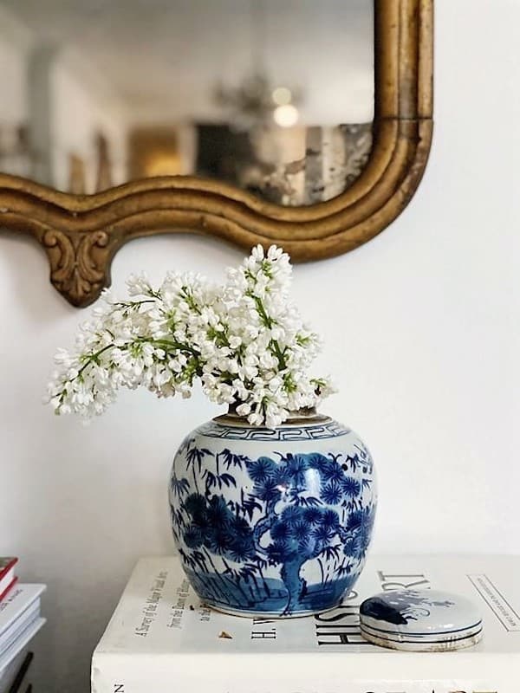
Operator: Depth of the surface at (491, 100) from the viewer, in inches? Don't use digits.
Robot: fifty inches
Operator: Let me know the depth of the white lilac flower at (198, 344). Give it in inches. Don't use digits.
Robot: forty-one inches
Operator: How far back from the blue and white ginger jar at (272, 514) is the carved scroll detail at (78, 263) along the optical axis, in inches? Don't use digits.
Robot: nine inches
Operator: Which is nearest the camera out of the surface at (241, 3) and the surface at (171, 317)?
Robot: the surface at (171, 317)
Operator: The surface at (247, 566) is less than 20 inches from camera, true? (yes/no)
Robot: no
Operator: How far is the blue and white ginger jar at (272, 514) away from the surface at (171, 317), in inches? Don't use digits.
Robot: six inches
Operator: How much is the distance from the white lilac flower at (198, 344) to the carved scroll detail at (78, 263), in inches? Don't use digits.
Robot: ten inches
